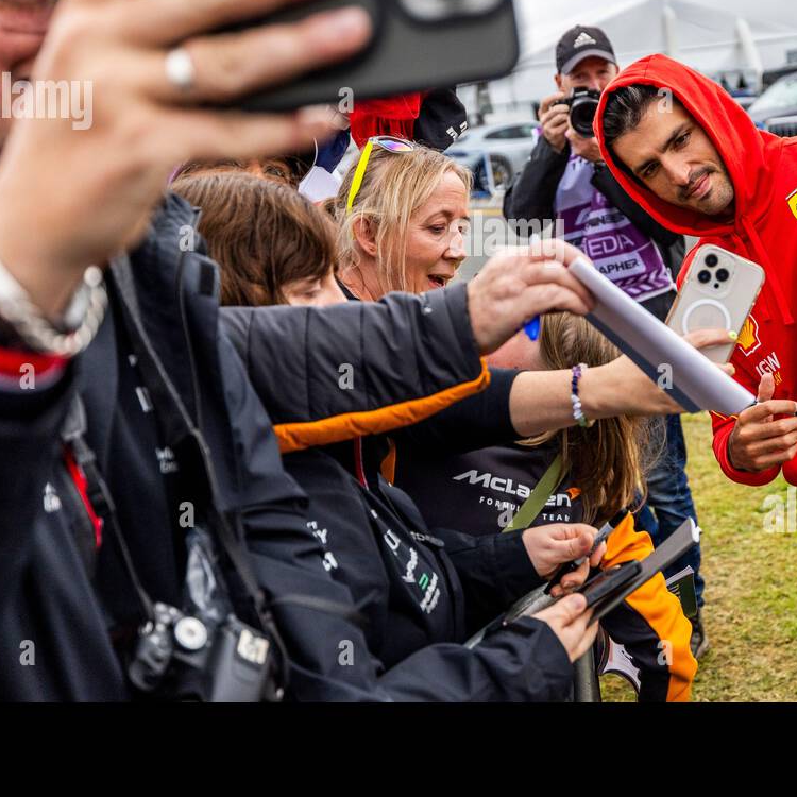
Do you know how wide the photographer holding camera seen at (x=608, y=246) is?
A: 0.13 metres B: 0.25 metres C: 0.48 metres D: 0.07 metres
C: 0.48 metres
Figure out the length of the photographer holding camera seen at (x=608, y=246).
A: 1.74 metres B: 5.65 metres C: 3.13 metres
A: 1.74 metres
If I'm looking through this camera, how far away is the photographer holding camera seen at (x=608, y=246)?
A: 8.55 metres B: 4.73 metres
B: 4.73 metres
